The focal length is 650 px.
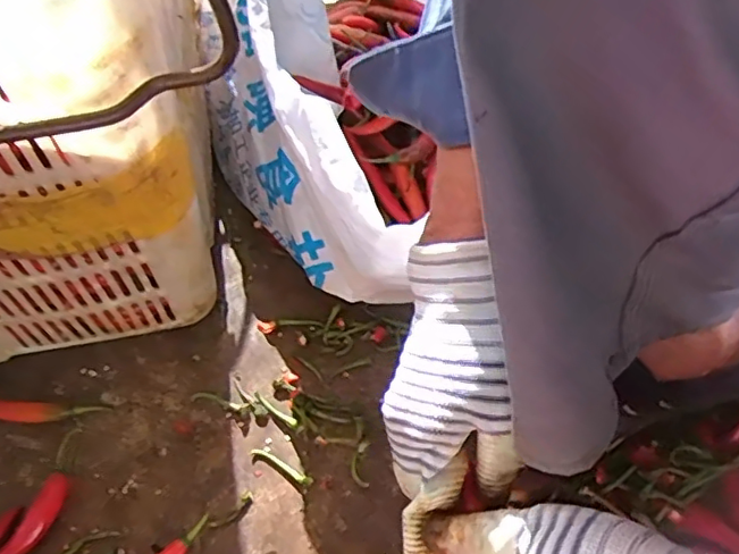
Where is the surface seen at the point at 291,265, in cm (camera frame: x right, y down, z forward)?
(-7.4, -1.1, 61.2)

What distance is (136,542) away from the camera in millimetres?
457

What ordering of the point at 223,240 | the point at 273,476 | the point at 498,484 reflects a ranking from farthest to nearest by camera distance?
the point at 223,240
the point at 273,476
the point at 498,484

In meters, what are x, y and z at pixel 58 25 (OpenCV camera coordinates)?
(-0.149, -0.121, 0.307)

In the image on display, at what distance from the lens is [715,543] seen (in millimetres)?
400

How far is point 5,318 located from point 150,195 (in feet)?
0.575

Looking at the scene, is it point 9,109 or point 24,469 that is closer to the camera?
point 9,109

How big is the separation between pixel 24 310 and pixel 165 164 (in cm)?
17.8

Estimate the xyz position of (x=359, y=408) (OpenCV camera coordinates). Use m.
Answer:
(-0.008, 0.103, 0.515)

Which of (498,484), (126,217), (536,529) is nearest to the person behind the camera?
(536,529)

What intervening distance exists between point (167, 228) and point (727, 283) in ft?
1.107

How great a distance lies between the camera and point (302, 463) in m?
0.495

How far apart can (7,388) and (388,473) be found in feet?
1.081

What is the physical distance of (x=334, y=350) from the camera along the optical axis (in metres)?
0.547

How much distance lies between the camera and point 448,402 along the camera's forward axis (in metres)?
0.332

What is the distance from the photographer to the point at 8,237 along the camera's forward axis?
0.410 m

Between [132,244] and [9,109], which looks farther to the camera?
[132,244]

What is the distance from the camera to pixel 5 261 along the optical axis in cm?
42.9

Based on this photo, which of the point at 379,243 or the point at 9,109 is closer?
the point at 9,109

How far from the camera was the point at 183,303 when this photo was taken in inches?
20.58

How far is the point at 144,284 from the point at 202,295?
0.054 metres

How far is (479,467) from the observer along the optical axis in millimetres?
353

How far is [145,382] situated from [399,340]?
0.215m
